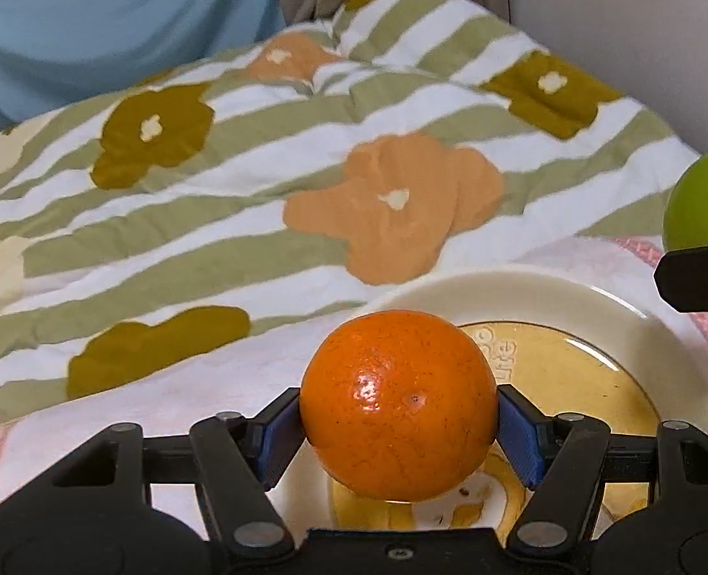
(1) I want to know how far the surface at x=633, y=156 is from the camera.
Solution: Approx. 54.0 cm.
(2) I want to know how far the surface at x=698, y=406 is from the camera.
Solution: Approx. 17.4 cm.
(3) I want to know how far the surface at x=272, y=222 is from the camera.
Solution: Approx. 60.2 cm.
